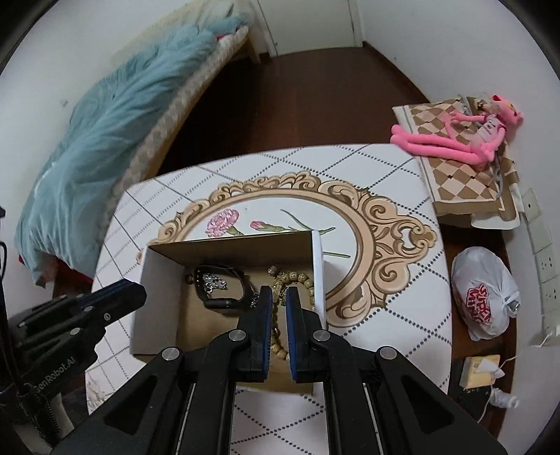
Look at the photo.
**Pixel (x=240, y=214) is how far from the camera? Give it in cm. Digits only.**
27.3

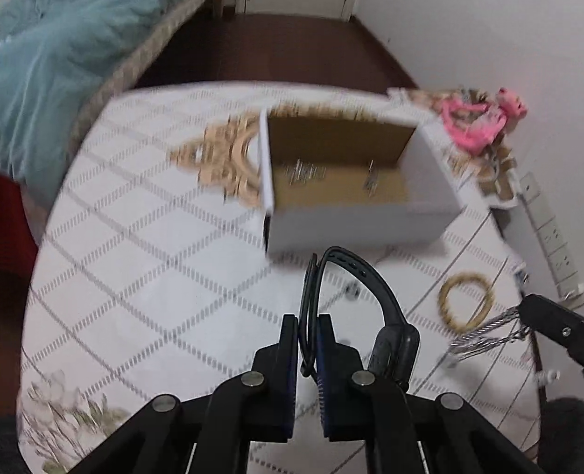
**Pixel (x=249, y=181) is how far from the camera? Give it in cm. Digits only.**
30.2

